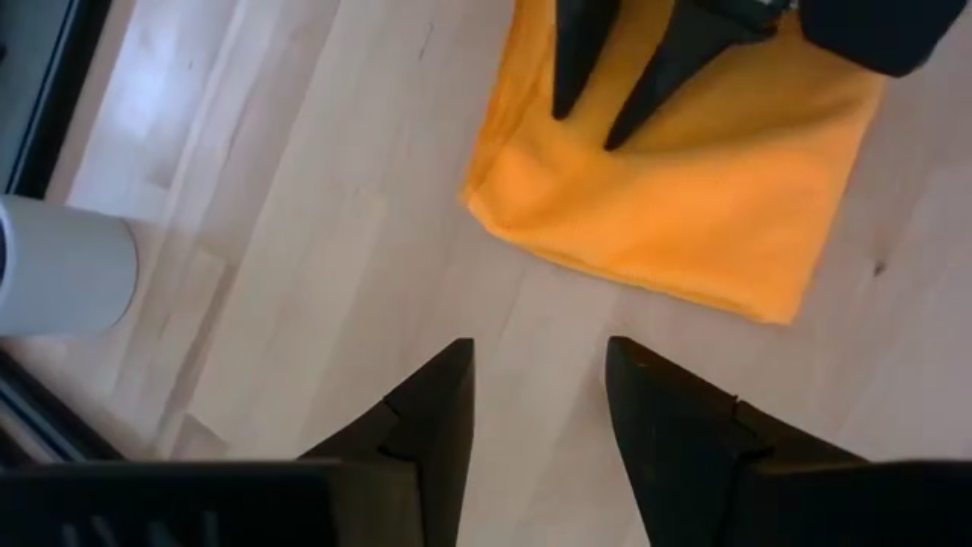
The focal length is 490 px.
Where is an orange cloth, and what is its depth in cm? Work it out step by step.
Location: (687, 215)
Edge pixels: (493, 89), (841, 188)
Size in pixels = sqrt((841 - 493)^2 + (188 - 89)^2) = 362 px
Physical size ≈ 17.0 cm
Distance from the camera = focal length * physical size / size in pixels = 490 * 17.0 / 362 = 23.0 cm
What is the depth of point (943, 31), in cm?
13.7
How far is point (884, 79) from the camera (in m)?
0.20
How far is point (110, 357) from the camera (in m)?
0.37
